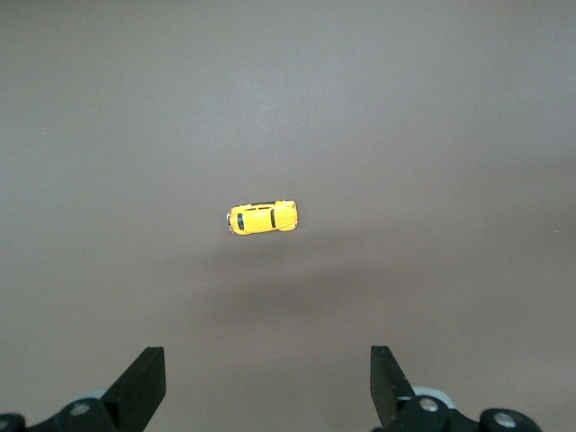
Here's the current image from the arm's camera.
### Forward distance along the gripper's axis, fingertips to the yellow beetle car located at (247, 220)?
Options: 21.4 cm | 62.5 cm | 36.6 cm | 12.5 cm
36.6 cm

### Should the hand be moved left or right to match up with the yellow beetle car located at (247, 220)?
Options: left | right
left

